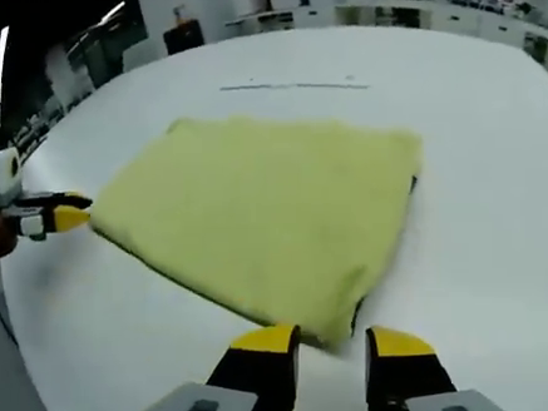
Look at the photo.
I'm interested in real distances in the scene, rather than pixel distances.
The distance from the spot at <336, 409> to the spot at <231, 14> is 129 inches.
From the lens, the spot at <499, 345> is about 4 inches away.
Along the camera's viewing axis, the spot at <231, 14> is 95 inches out.
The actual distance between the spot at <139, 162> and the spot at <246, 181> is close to 8 inches.
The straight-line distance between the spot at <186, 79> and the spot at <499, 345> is 31 inches.
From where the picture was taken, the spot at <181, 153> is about 13 inches away.
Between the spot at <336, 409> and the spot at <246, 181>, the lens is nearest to the spot at <336, 409>.
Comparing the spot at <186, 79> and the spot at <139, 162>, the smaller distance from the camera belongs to the spot at <139, 162>.
